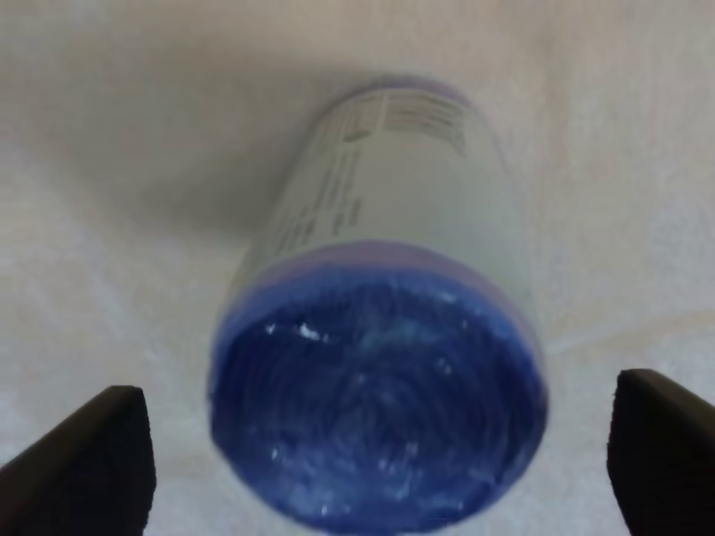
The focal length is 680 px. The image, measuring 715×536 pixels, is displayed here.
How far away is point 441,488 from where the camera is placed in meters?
0.120

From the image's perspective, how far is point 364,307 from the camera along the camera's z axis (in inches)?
4.05

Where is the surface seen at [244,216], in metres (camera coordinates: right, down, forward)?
(-0.038, -0.017, 0.223)

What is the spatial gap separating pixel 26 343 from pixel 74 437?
18.0 cm

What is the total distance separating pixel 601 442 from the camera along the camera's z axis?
11.0 centimetres

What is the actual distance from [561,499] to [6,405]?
0.225m

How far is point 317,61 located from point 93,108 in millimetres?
70

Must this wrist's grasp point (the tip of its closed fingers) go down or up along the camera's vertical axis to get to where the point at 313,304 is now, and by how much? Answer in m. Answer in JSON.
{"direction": "up", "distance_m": 0.023}

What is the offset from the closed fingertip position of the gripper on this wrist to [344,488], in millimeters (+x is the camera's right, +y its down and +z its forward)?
(-7, 11, 2)

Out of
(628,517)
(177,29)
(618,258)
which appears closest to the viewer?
(628,517)

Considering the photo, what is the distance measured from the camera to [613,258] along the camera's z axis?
0.223m

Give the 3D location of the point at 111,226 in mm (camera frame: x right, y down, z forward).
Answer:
(-83, -14, 228)

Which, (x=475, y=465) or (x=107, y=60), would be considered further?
(x=107, y=60)

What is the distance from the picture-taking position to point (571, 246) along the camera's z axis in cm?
22.1

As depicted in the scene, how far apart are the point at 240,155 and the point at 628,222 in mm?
123

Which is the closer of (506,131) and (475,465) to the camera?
(475,465)

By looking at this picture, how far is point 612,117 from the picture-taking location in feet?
0.653

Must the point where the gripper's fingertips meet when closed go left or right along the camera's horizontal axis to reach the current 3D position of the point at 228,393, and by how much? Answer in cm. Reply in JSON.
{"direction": "left", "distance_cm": 2.6}

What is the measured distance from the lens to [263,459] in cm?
11.9

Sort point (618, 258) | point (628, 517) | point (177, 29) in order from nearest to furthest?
point (628, 517), point (177, 29), point (618, 258)

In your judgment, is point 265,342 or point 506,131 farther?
point 506,131

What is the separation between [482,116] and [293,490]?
0.124 meters

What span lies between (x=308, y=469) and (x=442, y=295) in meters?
0.041

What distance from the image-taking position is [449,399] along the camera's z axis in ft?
0.358

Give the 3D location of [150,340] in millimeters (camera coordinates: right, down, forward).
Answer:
(-77, 26, 251)

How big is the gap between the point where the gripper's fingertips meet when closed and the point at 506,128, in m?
0.115

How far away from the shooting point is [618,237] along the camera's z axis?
21.9cm
